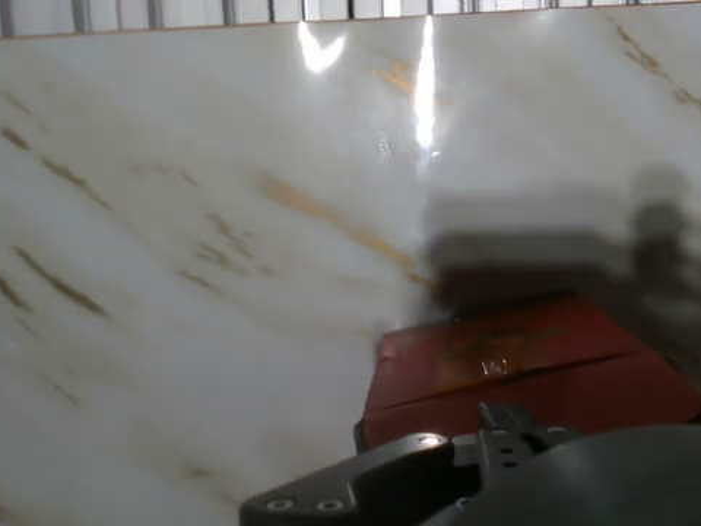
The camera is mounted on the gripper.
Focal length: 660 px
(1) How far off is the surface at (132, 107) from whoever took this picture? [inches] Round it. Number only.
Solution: 16
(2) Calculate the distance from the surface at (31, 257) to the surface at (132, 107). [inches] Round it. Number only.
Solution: 4
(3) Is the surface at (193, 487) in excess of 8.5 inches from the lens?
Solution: Yes.
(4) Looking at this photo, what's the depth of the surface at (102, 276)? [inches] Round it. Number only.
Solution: 16
